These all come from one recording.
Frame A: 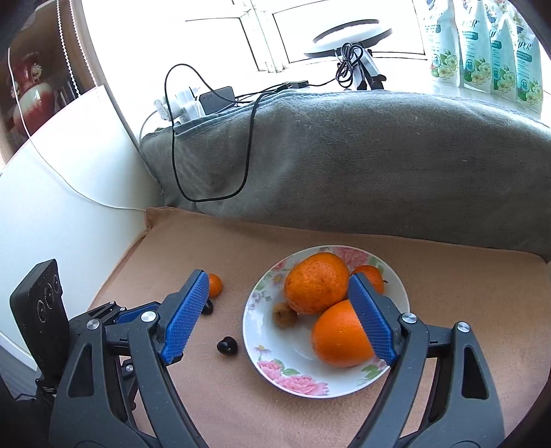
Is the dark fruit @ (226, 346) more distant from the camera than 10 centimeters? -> Yes
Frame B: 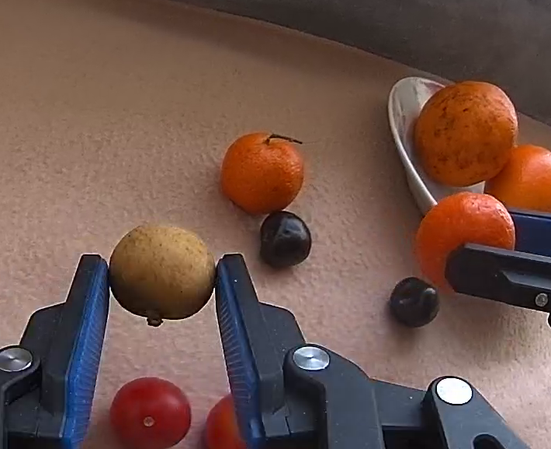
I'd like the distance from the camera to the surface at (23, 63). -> Approximately 19.3 centimeters
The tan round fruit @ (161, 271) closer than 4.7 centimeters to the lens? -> No
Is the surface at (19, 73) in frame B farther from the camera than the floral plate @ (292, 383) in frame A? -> Yes
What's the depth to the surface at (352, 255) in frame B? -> Approximately 23.5 centimeters
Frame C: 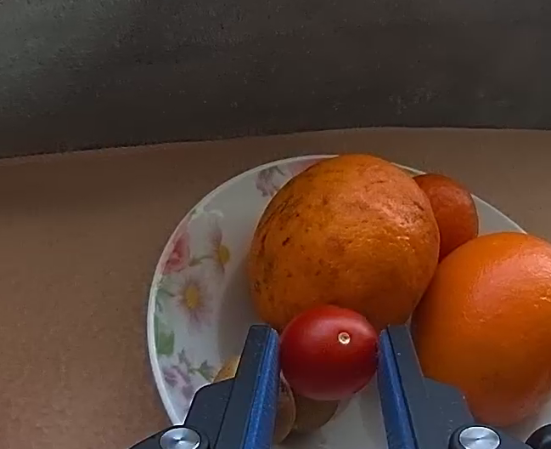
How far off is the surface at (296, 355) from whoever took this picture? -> Approximately 12.0 centimeters
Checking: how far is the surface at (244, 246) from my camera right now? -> Approximately 20.5 centimeters
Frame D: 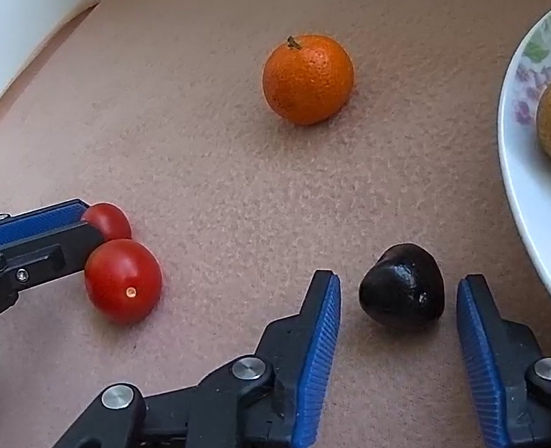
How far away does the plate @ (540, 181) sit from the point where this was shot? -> Approximately 9.8 centimeters
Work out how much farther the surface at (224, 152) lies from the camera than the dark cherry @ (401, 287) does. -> Approximately 7.9 centimeters
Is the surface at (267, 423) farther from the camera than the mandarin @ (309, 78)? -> No
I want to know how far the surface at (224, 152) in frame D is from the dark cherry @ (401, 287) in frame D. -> Approximately 10.7 centimeters
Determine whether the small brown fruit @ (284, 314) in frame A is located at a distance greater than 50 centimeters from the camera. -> No
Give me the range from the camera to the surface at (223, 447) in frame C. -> Approximately 8.0 centimeters
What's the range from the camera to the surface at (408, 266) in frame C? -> Approximately 15.3 centimeters
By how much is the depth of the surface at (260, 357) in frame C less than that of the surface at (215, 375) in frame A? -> 8.8 centimeters
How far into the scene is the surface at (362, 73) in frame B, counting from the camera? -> Approximately 33.1 centimeters
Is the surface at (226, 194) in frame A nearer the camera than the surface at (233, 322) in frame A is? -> No
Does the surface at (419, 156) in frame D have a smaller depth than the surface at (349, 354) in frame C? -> No
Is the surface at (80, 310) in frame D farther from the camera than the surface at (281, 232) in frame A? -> No
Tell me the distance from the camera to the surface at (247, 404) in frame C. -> Approximately 9.2 centimeters
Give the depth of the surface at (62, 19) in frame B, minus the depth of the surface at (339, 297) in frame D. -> 9.6 centimeters
